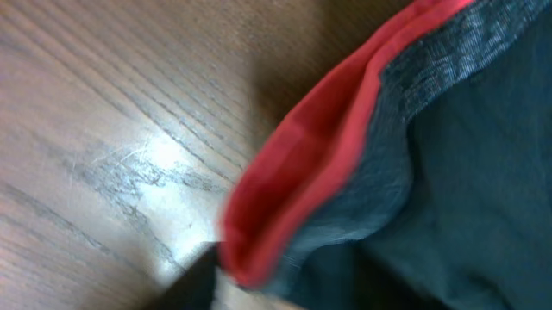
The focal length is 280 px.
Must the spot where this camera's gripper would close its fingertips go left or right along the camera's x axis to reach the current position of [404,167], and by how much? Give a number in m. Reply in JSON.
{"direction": "right", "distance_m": 0.072}

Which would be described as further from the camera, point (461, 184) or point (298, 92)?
point (461, 184)

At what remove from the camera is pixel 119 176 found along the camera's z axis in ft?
0.516

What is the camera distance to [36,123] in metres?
0.146

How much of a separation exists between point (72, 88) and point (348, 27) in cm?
14.9

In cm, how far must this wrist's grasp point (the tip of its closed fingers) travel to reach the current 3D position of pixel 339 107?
6.6

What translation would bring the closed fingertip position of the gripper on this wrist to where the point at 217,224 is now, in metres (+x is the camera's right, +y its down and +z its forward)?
(-0.036, 0.008, 0.076)

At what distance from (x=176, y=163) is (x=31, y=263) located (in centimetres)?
10.7

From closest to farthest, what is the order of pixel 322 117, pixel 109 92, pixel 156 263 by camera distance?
1. pixel 322 117
2. pixel 109 92
3. pixel 156 263

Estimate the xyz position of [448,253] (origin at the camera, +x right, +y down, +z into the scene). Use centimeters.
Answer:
(11.7, 6.8, 19.1)

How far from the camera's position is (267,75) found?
0.153 metres

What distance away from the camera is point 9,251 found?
0.161 m

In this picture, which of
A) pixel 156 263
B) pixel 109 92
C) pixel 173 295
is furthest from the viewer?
pixel 156 263

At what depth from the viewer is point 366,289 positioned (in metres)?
0.074

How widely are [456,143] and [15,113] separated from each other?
246mm

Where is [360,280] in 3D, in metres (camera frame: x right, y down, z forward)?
(0.023, 0.035, 0.078)

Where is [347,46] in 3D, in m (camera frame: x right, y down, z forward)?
(0.038, -0.060, 0.153)

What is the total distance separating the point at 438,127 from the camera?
0.540 feet

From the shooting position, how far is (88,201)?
0.521 ft

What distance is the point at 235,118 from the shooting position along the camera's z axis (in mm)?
156

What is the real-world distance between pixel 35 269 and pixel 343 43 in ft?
0.731

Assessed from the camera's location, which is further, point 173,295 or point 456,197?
point 456,197

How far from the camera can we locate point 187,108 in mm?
152

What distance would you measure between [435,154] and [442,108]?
0.028 metres

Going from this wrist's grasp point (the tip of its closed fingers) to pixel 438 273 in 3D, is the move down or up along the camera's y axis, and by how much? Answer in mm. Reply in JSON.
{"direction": "down", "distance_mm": 49}

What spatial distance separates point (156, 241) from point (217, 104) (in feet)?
0.301

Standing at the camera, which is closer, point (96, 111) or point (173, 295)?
point (173, 295)
